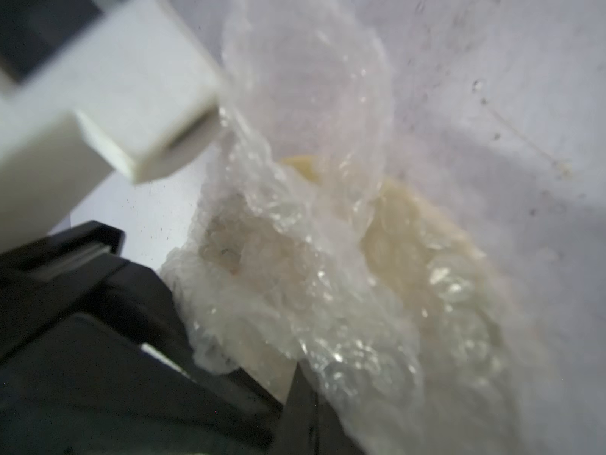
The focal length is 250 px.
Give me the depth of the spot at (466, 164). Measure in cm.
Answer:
7.1 cm
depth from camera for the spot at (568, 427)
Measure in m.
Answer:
0.062 m
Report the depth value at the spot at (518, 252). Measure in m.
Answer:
0.065 m
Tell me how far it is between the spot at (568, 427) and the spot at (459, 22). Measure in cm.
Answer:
10.4 cm
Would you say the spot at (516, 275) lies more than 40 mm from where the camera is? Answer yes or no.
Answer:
Yes
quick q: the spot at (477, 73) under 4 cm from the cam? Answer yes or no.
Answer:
No
